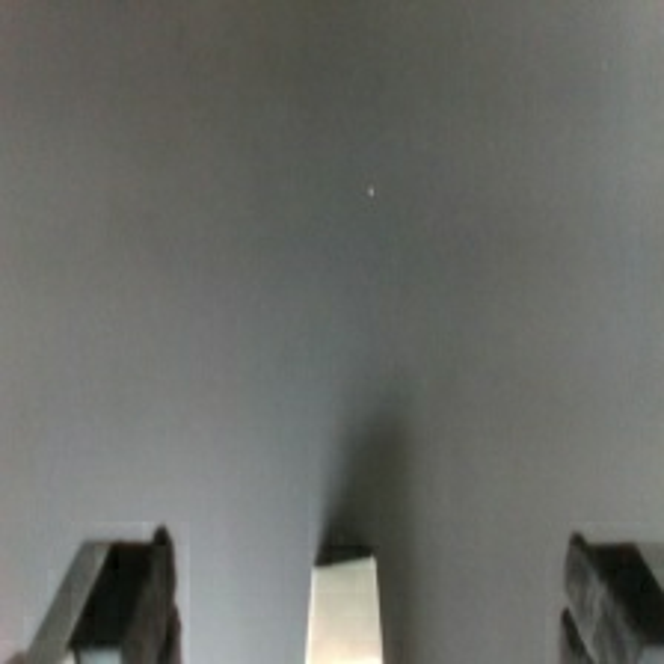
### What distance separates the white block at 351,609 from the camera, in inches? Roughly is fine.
Somewhere near 6 in.

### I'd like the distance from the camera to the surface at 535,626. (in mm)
156 mm, roughly.

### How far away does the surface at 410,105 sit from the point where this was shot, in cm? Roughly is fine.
14 cm or so.

